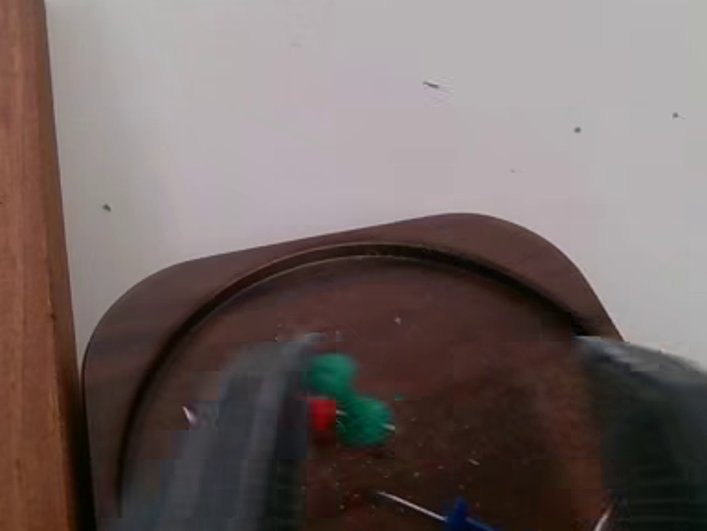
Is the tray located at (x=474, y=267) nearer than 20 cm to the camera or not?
yes
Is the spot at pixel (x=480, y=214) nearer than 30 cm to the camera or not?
yes
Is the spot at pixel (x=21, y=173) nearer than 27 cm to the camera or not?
yes
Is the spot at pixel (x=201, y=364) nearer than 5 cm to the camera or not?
no
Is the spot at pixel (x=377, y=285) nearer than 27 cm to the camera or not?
yes
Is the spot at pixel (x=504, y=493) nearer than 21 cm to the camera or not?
yes
